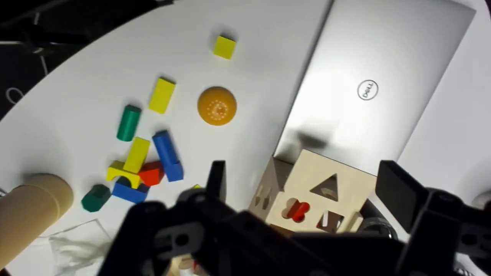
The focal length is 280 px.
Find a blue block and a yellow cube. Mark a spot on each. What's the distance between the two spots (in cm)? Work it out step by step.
Blue block: at (135, 196), depth: about 53.8 cm
Yellow cube: at (225, 44), depth: about 46.3 cm
Gap in the image plane: about 31.9 cm
Depth gap = 53.8 - 46.3 = 7.5 cm
Distance = sqrt(gap in the image plane^2 + depth gap^2) = sqrt(31.9^2 + 7.5^2) = 32.8 cm
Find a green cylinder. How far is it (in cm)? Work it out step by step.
Position in the image: (132, 112)
Edges: (123, 140), (134, 106)
Apparent span = sqrt((134 - 123)^2 + (140 - 106)^2) = 36 px
True span: about 6.5 cm
Distance = focal length * true span / apparent span = 280 * 6.5 / 36 = 50.6 cm
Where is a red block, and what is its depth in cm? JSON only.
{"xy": [150, 173], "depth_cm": 51.6}
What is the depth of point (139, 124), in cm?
52.0
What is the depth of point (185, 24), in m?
0.465
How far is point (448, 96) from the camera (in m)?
0.502
